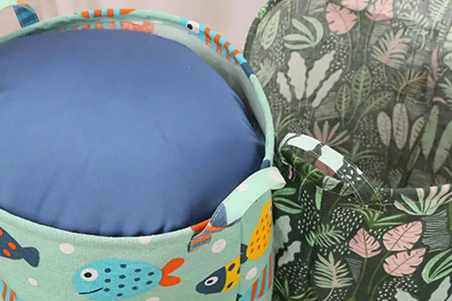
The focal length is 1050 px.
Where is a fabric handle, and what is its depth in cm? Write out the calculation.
Location: (335, 166)
Edge pixels: (290, 132), (381, 203)
Size in the image = √((381 − 290)² + (203 − 132)²) = 115 px
Physical size ≈ 12.3 cm
Depth = focal length × physical size / size in the image = 1050 × 12.3 / 115 = 112.3 cm
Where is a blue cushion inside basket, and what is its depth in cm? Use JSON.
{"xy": [100, 130], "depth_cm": 108.3}
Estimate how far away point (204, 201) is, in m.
1.075
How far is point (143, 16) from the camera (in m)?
1.263
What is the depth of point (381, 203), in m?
1.127
